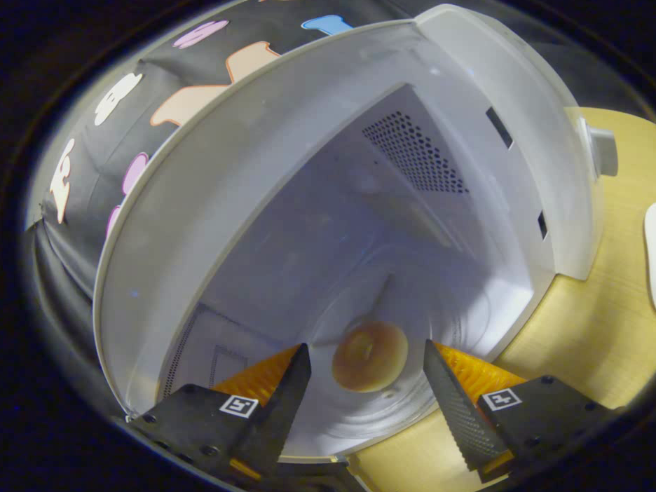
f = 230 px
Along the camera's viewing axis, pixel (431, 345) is 0.12 metres out.
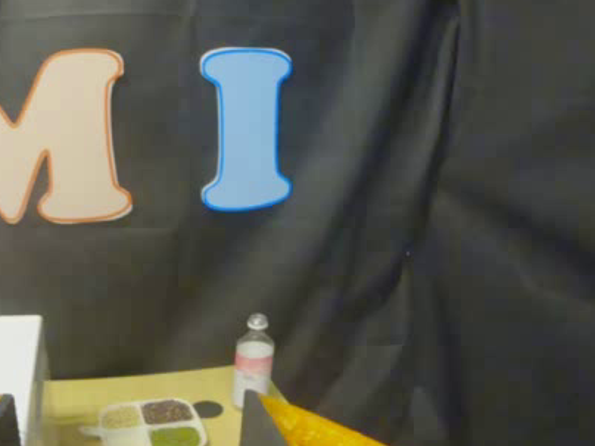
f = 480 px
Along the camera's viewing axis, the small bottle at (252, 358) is 0.70 metres out.
